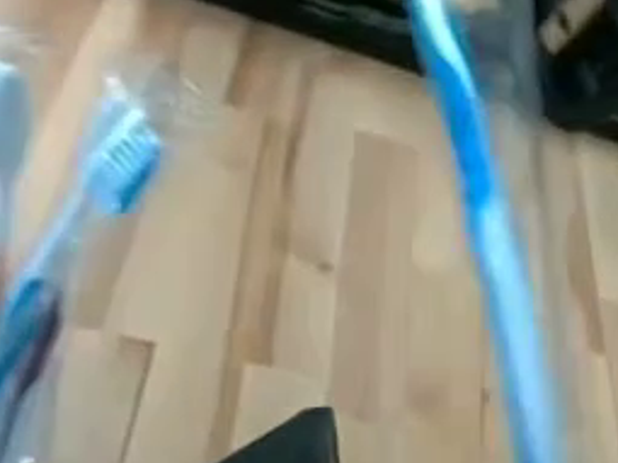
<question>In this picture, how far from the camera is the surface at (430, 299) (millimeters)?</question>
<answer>461 mm.</answer>
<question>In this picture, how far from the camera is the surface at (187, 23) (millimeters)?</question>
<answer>559 mm.</answer>
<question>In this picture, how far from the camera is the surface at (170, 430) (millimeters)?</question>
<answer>372 mm.</answer>
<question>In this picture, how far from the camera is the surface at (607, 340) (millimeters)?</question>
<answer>476 mm.</answer>
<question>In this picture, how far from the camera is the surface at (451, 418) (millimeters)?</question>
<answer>411 mm.</answer>
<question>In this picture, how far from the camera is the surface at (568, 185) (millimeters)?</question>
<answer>564 mm.</answer>
